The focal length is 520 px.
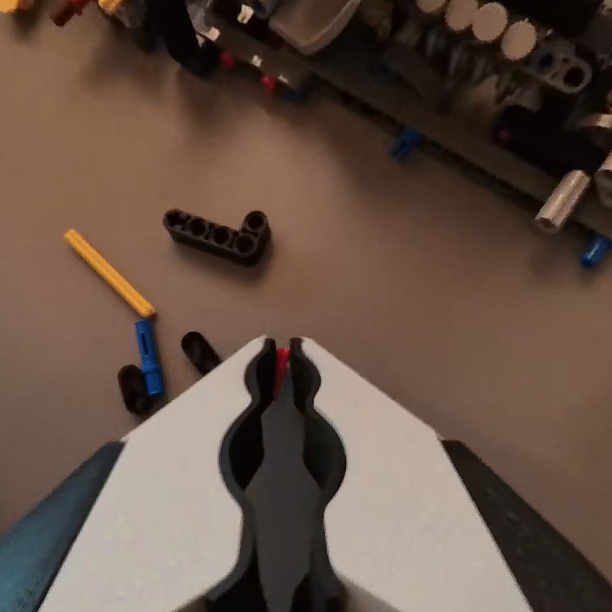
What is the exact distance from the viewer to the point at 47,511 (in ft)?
0.246

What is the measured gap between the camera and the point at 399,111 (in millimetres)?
170

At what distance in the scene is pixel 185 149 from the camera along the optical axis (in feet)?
0.596

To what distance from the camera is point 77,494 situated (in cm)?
7.9

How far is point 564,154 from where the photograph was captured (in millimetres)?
156

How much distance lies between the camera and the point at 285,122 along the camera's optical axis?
7.19 inches

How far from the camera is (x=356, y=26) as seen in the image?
0.183 metres

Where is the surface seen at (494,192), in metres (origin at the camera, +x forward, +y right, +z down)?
(0.170, 0.058, -0.032)

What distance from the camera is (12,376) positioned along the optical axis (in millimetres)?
159

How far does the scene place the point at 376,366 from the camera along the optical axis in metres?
0.154
